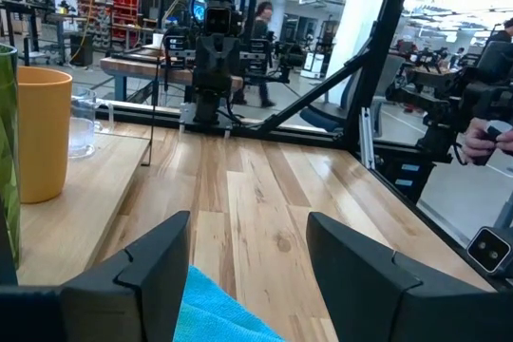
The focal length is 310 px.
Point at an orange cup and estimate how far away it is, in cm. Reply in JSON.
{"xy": [47, 131], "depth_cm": 28.2}
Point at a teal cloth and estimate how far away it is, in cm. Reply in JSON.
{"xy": [215, 319], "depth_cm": 24.4}
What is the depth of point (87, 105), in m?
0.41
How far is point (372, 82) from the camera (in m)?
0.71
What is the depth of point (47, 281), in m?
0.22
